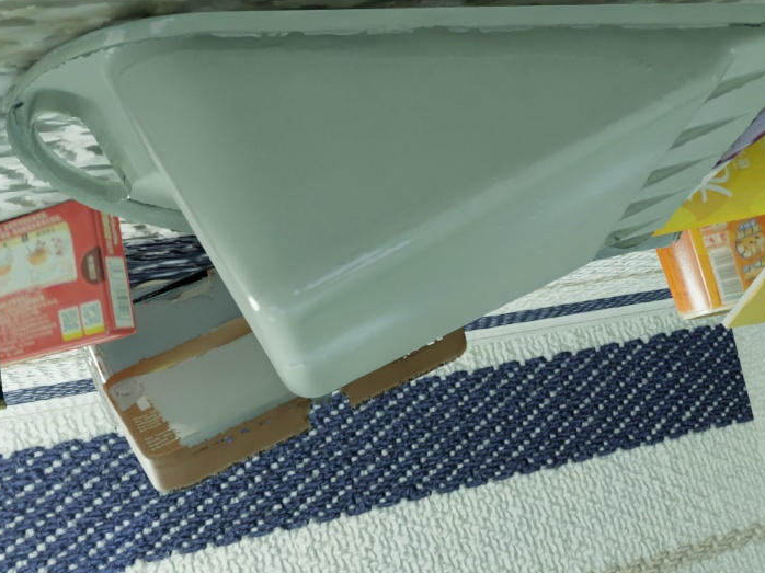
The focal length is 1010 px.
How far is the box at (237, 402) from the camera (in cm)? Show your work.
Edge pixels: (149, 480), (463, 329)
Real size ≈ 21.0 cm
Size in the image = √((463 - 149)² + (480 - 329)²) = 348 px
Depth = focal length × real size / size in the image = 1010 × 21.0 / 348 = 60.9 cm
